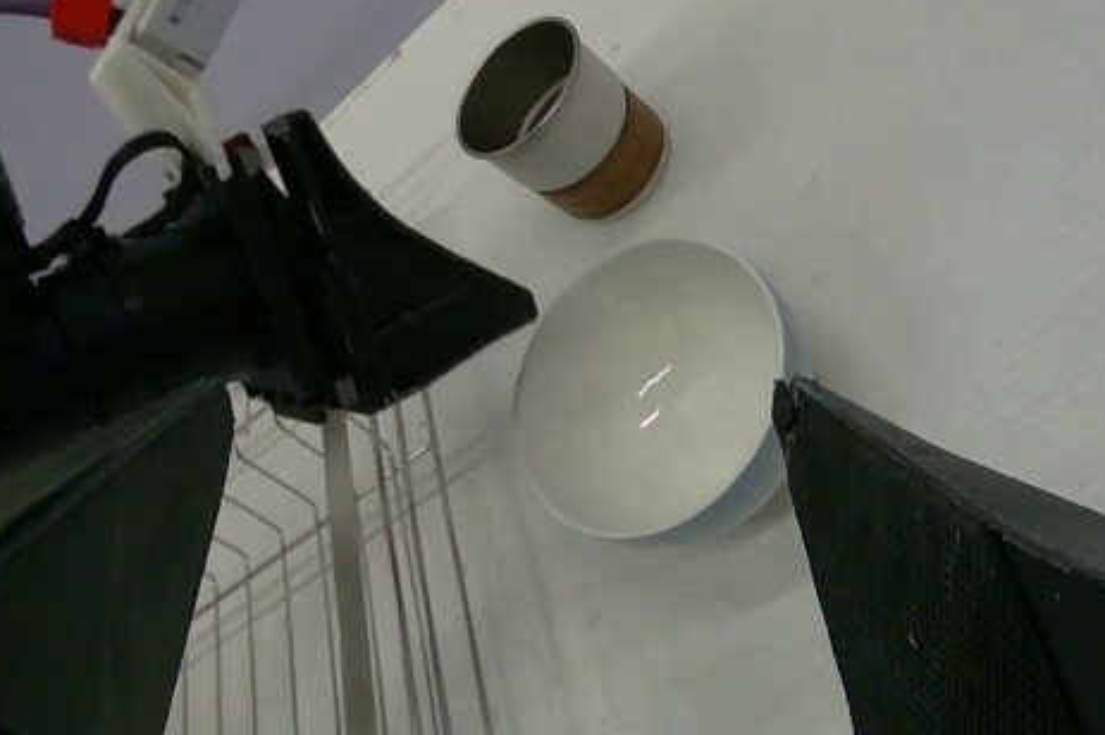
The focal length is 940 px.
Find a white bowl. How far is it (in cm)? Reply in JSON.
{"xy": [655, 363], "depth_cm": 39.7}
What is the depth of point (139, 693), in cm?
11.5
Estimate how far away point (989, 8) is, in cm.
38.0
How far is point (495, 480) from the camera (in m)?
0.46
